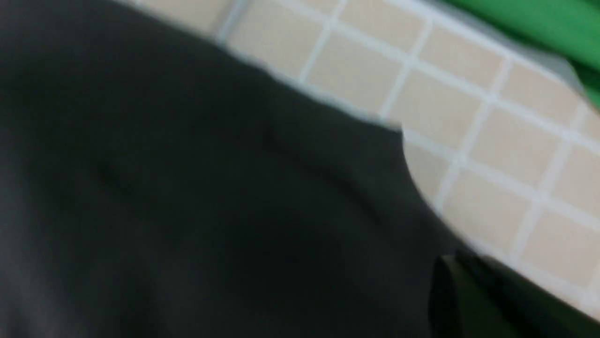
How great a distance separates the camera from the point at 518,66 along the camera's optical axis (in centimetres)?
22.9

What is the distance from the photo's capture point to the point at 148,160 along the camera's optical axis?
0.222 meters

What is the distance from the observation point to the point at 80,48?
0.227 metres

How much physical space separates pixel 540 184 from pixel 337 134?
0.109 metres

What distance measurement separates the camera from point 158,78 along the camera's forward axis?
0.740ft

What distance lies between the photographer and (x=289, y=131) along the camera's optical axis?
225mm

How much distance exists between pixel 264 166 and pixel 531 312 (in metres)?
0.153

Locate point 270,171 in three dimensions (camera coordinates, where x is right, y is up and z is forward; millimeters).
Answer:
(-16, 1, 224)

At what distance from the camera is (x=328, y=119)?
22.4 centimetres

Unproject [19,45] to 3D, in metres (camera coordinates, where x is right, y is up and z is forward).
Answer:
(-0.148, 0.068, 0.225)

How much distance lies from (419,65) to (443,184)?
0.210 ft

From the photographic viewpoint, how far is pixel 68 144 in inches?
8.73

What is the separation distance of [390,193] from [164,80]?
13.3 centimetres

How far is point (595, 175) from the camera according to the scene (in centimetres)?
22.5

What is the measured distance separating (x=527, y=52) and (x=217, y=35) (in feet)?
0.547

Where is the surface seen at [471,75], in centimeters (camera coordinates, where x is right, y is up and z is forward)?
(9.1, 5.2, 22.6)

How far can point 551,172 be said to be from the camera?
22.4 cm

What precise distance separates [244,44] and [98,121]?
0.087 metres
